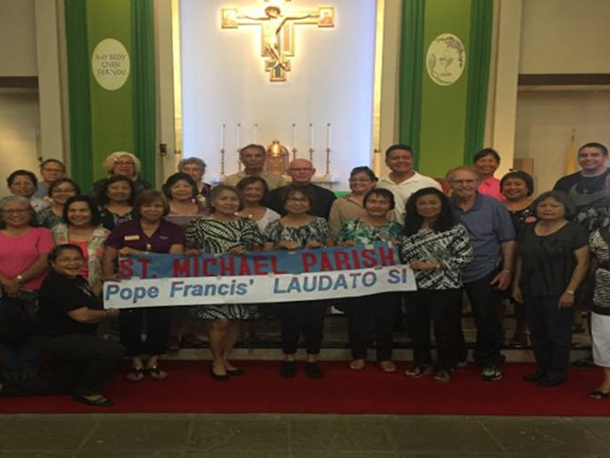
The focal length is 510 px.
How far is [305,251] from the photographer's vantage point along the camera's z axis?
155 inches

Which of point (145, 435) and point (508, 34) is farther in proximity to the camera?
point (508, 34)

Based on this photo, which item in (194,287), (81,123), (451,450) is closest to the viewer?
(451,450)

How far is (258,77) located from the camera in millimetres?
9134

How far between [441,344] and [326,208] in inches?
60.5

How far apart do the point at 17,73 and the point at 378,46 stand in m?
6.05

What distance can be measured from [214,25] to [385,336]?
22.7 feet

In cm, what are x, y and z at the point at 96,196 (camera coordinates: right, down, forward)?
(-171, -26, 403)

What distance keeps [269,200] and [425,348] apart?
181cm

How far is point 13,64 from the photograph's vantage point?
8168 millimetres

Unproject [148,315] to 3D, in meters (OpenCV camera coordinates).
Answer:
(-1.22, 0.68, 3.87)

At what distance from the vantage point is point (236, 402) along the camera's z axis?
354 centimetres

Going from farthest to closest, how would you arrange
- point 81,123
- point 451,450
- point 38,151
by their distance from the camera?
point 38,151
point 81,123
point 451,450

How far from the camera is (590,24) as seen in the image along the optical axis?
28.8ft

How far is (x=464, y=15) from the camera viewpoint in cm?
838

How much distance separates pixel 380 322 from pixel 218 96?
6222 mm

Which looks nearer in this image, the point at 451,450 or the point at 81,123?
the point at 451,450

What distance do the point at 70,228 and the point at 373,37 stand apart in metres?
6.86

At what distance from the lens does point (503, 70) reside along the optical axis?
8.49 meters

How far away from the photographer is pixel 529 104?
1169 cm

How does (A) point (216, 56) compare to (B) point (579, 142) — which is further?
(B) point (579, 142)

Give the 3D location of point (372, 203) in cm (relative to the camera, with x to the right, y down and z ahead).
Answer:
(51, -20, 394)

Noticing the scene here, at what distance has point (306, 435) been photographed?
3103 mm
